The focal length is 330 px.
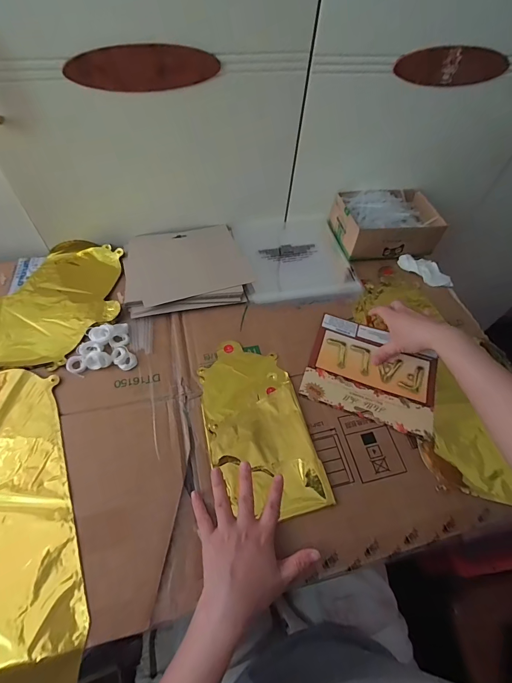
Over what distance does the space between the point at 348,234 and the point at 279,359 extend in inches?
11.72

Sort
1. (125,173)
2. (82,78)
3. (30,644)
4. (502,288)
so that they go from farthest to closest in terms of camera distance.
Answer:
(502,288)
(125,173)
(82,78)
(30,644)

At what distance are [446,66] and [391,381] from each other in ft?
1.63

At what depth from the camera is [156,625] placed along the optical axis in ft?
1.14

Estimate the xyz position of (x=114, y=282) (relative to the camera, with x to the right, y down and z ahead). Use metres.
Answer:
(-0.247, -0.104, 0.583)

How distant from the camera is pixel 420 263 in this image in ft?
2.12

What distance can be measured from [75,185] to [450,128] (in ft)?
2.77

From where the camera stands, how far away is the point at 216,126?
2.027 feet

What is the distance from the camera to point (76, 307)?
1.779ft

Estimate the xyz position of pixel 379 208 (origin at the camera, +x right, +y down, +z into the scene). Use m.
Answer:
(0.234, -0.253, 0.633)

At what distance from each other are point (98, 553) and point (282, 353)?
0.34m

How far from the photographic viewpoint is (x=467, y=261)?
1.03 metres

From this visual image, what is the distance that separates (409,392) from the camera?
50.3 cm

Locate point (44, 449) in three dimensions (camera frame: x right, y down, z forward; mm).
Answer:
(-269, 137, 422)

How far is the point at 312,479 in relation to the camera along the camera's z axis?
0.43m

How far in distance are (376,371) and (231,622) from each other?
36.8cm

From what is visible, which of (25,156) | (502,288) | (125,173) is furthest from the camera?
(502,288)

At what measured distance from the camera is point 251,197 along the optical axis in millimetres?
683

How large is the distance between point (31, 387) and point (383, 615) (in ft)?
1.97

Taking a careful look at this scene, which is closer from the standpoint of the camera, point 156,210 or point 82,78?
point 82,78

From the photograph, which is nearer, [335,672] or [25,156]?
[335,672]

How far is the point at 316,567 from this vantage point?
15.02 inches

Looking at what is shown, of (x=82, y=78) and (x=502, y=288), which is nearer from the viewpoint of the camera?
(x=82, y=78)
